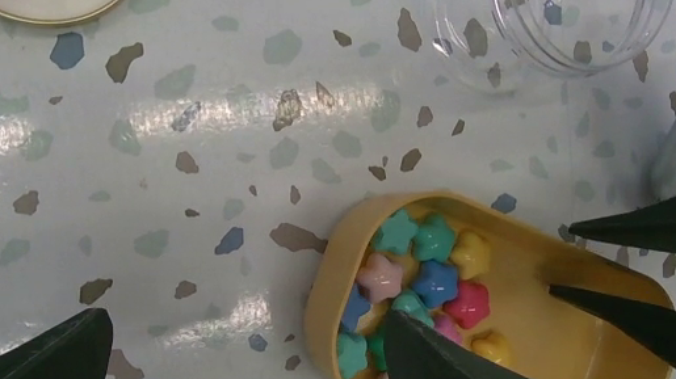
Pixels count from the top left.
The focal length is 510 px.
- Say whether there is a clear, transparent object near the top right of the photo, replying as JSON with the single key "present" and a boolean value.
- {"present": true}
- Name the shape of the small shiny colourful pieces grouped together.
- Rounded stars
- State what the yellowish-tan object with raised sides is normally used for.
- Holding small items
- do i go right to grab the tray at x=600, y=362? Answer yes or no.
- Yes
- What's the along-axis gap between the gripper tips and the tray at x=600, y=362 (millimeters)?
- 56 mm
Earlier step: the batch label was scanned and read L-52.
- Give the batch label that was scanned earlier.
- L-52
